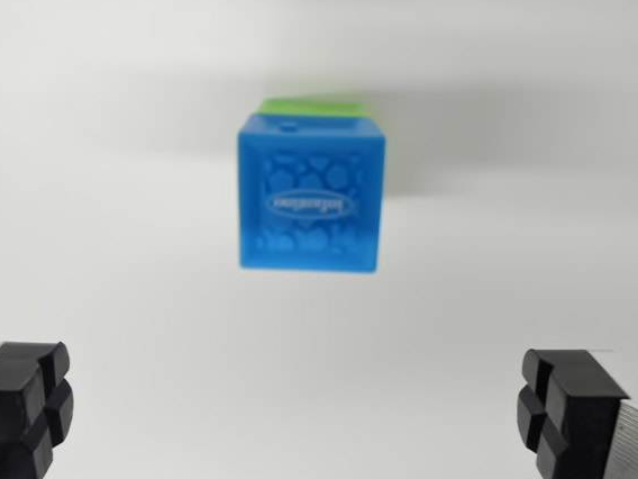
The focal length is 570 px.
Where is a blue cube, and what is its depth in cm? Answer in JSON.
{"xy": [310, 155], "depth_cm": 20.7}
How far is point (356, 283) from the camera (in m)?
0.332
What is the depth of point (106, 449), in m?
0.369
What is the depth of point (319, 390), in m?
0.353
